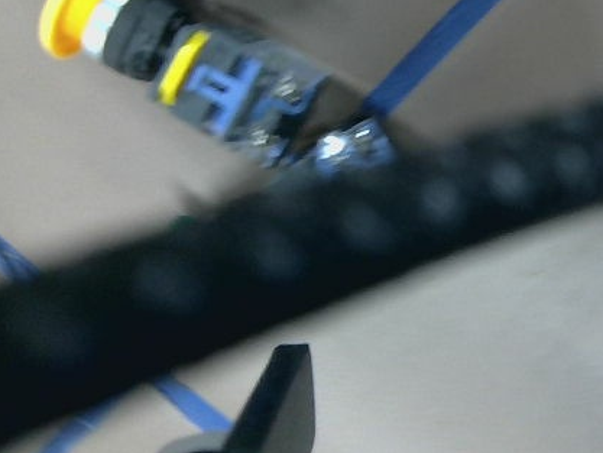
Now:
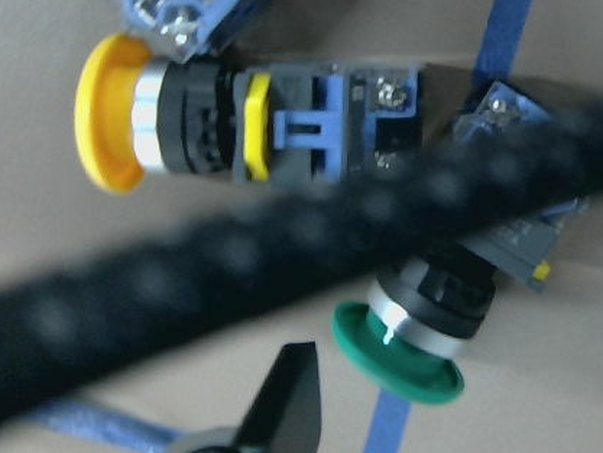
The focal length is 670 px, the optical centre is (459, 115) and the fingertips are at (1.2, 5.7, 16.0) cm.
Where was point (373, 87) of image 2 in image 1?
[280, 80]
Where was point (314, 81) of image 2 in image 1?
[238, 57]
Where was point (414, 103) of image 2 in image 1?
[305, 104]
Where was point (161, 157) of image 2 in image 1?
[101, 49]
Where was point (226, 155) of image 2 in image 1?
[149, 72]
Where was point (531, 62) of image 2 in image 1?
[410, 113]
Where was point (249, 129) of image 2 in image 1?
[174, 67]
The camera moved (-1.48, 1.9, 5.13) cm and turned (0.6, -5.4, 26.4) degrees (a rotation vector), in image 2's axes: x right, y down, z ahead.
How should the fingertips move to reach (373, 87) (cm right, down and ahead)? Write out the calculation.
In image 1: (280, 80)
Lens distortion: small
With the camera's turn undone = (280, 80) rotated by (-0.6, 5.4, -26.4) degrees = (349, 155)
Shift in y = 155 − 87 = 68 px
Pixels from centre = 155 − 115 = 40 px
Depth = (focal length × move down − pixels from centre × move ahead) ÷ shift = (670 × 1.9 − 40 × 5.13) ÷ 68 = (1273 − 205.2) ÷ 68 = 1067.8 ÷ 68 = 15.7 cm
Right of the camera = (x − centre x) × depth ÷ focal length = (373 − 459) × 15.7 ÷ 670 = -2.0 cm
Down from the camera = (y − centre y) × depth ÷ focal length = (87 − 115) × 15.7 ÷ 670 = -0.7 cm
From the fingertips = (right, down, depth) − fingertips = (-2.0, -0.7, 15.7) − (1.2, 5.7, 16.0) = (-3.2, -6.4, -0.3) cm
Between the fingers? no
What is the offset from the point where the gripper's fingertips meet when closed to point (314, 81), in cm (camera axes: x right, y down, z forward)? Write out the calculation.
In image 1: (238, 57)
Lens distortion: small
With the camera's turn undone = (238, 57) rotated by (-0.6, 5.4, -26.4) degrees = (303, 153)
Shift in y = 153 − 81 = 72 px
Pixels from centre = 153 − 115 = 38 px
Depth = (focal length × move down − pixels from centre × move ahead) ÷ shift = (670 × 1.9 − 38 × 5.13) ÷ 72 = (1273 − 194.94) ÷ 72 = 1078.06 ÷ 72 = 15.0 cm
Right of the camera = (x − centre x) × depth ÷ focal length = (314 − 459) × 15.0 ÷ 670 = -3.2 cm
Down from the camera = (y − centre y) × depth ÷ focal length = (81 − 115) × 15.0 ÷ 670 = -0.8 cm
From the fingertips = (right, down, depth) − fingertips = (-3.2, -0.8, 15.0) − (1.2, 5.7, 16.0) = (-4.4, -6.5, -1.0) cm
Between the fingers? no
